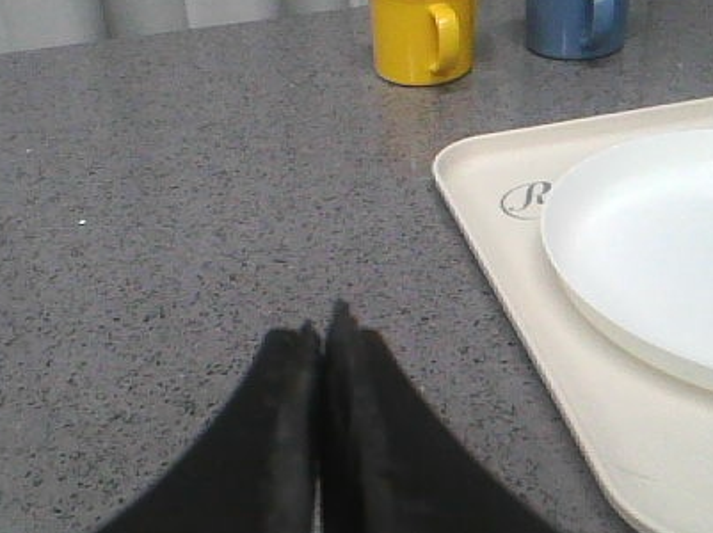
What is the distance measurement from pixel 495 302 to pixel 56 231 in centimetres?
23.5

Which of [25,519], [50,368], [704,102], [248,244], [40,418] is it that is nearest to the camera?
[25,519]

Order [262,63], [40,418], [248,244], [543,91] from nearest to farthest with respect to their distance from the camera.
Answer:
1. [40,418]
2. [248,244]
3. [543,91]
4. [262,63]

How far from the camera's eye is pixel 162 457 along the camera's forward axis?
327 mm

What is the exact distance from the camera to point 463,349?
36.6 centimetres

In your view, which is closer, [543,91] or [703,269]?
[703,269]

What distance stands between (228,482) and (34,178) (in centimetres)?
47.8

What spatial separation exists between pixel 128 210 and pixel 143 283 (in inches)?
2.88

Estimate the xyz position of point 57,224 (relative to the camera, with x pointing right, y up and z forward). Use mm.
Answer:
(-162, 23, 469)

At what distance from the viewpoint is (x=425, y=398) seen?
344 mm

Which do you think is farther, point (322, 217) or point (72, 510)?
point (322, 217)

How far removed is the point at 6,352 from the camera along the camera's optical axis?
0.383 meters

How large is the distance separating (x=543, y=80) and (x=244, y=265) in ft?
0.877

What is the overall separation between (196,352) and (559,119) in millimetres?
280

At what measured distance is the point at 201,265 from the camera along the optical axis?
42.8cm

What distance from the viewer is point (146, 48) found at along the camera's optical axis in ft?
2.248

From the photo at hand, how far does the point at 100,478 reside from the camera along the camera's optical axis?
0.322 meters

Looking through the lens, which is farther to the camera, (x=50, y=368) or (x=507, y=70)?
(x=507, y=70)

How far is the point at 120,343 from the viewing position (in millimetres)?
382

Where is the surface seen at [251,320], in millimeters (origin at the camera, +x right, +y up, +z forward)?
(-47, -24, 389)

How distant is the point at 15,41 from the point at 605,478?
0.591m

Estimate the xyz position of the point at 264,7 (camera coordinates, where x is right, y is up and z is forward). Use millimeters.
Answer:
(-78, 219, 721)

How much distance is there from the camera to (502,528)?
73 mm
